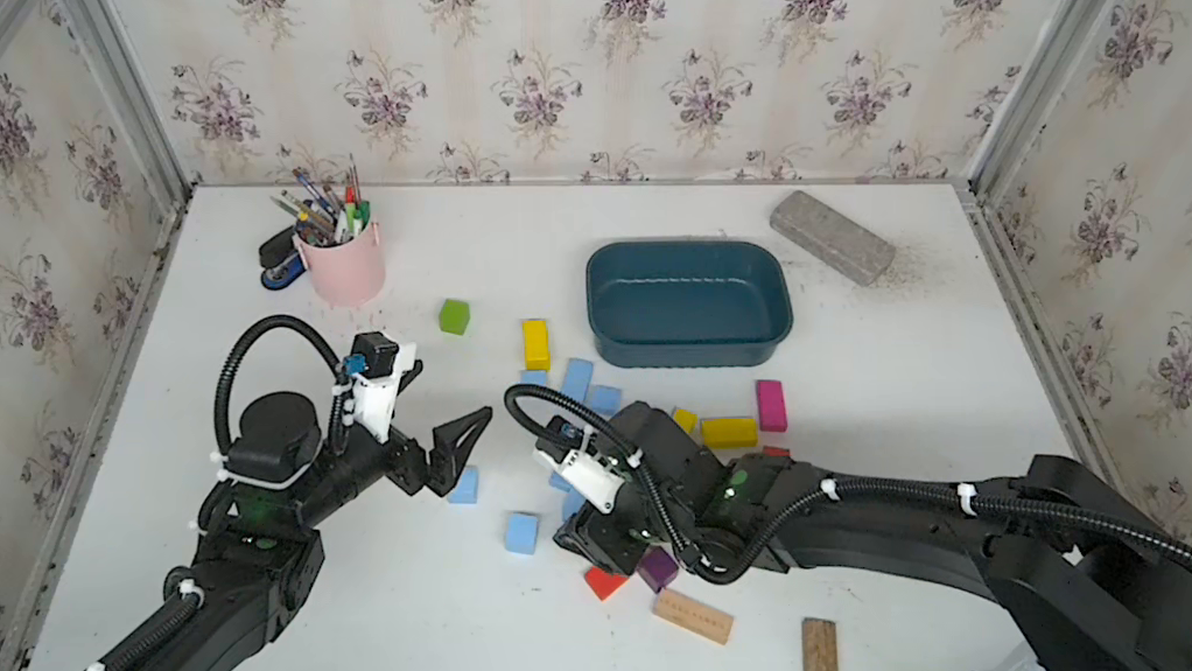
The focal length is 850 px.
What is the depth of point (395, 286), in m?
1.115
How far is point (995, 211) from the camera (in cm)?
126.3
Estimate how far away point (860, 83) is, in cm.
116.4
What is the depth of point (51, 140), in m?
0.966
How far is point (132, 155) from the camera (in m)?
1.156
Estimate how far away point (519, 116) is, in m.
1.187
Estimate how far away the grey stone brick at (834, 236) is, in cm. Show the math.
Actual span: about 16.5 cm
Edge pixels: (779, 204), (889, 269)
Apparent span = sqrt((889 - 779)^2 + (269 - 204)^2) = 128 px
Depth = focal length * actual span / apparent span = 850 * 16.5 / 128 = 109.6 cm
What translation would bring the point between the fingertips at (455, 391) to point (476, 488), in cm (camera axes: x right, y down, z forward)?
1.0, 12.1, 10.6
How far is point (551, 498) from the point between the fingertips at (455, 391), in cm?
19.0
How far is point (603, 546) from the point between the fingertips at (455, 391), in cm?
19.9
